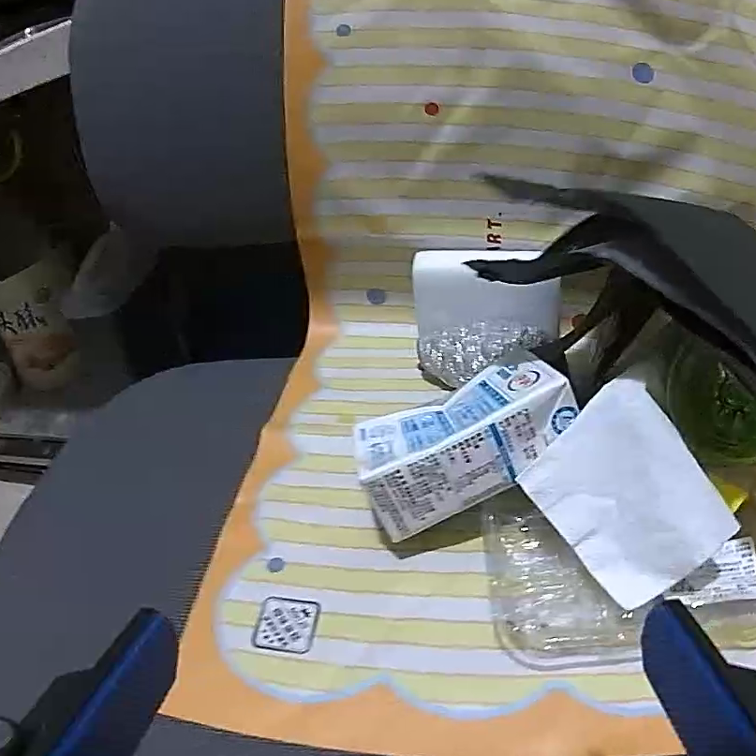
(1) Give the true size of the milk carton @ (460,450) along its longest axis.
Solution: about 10.6 cm
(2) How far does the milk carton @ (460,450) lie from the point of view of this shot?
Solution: about 26.0 cm
